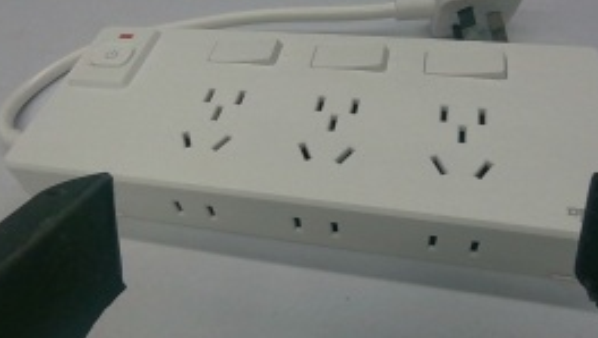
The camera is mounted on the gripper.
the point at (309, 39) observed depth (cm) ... 20
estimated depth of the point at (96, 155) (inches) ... 7
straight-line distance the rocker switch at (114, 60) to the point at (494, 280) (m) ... 0.17
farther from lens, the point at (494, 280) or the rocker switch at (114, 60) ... rocker switch at (114, 60)
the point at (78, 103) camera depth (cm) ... 20
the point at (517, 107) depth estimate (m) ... 0.17
